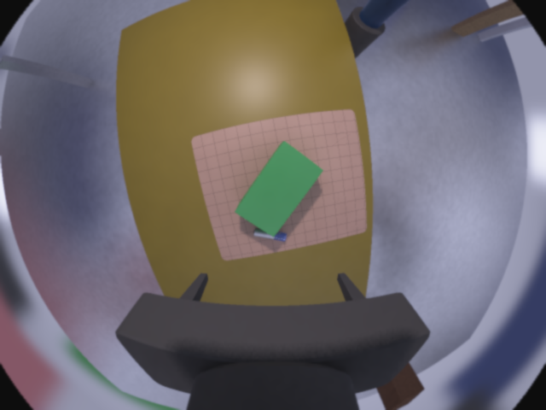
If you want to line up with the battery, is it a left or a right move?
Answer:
Right.
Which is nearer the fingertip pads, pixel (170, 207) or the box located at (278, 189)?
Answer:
The box.
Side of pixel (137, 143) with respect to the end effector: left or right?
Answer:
Left.
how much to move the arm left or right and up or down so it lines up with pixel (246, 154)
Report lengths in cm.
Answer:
Left by 5.1 cm / up by 7.0 cm.
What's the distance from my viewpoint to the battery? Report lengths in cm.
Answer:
38.9 cm.
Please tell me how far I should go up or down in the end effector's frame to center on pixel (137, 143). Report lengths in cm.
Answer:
Up by 11.0 cm.
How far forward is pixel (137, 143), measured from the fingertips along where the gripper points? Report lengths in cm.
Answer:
26.5 cm.
